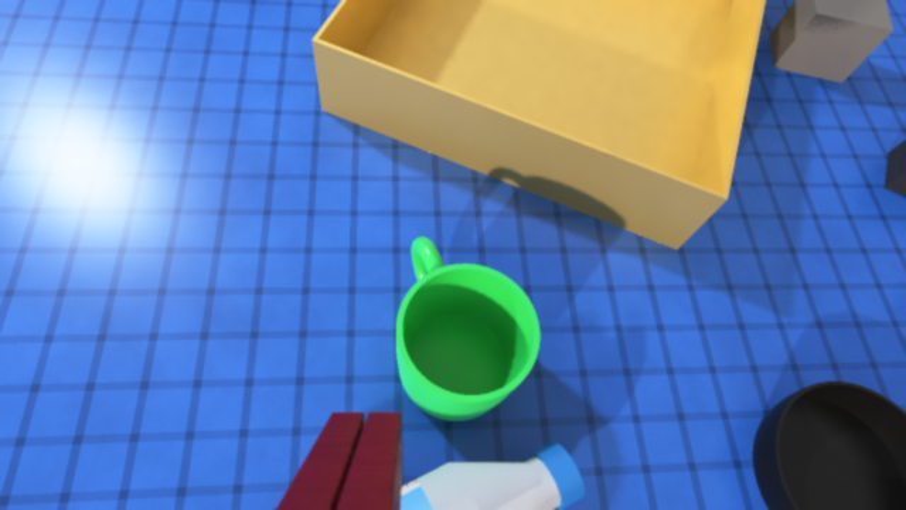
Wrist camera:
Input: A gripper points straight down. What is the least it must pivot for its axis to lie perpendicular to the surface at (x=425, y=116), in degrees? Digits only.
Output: 90
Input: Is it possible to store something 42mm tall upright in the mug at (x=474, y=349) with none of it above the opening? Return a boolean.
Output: true
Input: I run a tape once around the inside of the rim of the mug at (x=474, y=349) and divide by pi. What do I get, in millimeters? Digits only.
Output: 68
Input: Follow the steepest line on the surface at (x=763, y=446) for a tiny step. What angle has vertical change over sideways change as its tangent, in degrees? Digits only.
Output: 84
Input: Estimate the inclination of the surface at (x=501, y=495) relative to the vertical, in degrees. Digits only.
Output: 63
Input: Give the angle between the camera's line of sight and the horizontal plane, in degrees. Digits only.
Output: 62
